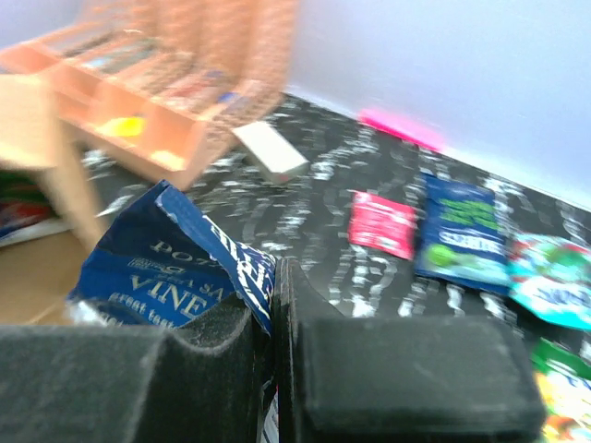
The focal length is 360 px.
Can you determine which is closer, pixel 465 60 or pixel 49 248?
pixel 49 248

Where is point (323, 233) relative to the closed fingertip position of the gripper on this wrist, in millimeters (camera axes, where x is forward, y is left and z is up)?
(365, -47, 5)

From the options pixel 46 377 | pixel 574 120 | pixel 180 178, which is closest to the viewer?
pixel 46 377

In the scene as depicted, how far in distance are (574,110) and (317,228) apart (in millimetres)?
459

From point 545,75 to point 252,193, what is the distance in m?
0.491

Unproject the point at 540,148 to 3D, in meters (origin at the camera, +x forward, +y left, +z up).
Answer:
(0.629, -0.428, 0.134)

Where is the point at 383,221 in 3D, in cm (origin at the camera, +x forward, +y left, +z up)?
(53.4, -12.8, 0.6)

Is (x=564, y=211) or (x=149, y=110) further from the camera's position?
(x=564, y=211)

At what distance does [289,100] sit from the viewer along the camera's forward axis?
0.719m

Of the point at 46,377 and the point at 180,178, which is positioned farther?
the point at 180,178

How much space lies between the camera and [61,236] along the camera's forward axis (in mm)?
428

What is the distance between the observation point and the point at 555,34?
1.717ft

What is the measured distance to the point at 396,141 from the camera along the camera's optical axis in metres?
0.685

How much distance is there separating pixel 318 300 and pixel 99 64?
698 mm

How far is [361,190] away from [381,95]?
22.3 cm

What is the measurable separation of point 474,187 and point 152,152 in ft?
1.639

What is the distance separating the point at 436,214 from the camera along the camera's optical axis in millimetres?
531

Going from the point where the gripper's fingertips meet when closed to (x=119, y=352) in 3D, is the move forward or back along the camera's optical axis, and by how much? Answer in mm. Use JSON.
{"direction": "back", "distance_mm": 117}

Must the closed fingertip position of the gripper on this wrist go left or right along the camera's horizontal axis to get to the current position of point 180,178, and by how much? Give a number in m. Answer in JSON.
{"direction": "left", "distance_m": 0.153}

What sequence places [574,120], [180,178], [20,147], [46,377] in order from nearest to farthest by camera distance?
1. [46,377]
2. [20,147]
3. [180,178]
4. [574,120]

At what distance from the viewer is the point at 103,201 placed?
49.0cm

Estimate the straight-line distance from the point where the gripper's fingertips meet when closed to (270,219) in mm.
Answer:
369

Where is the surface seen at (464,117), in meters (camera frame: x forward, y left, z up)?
(0.649, -0.302, 0.193)

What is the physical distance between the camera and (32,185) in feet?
1.396

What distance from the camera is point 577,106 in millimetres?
568

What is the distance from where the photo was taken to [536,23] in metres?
0.525

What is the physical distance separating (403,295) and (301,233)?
15.8 centimetres
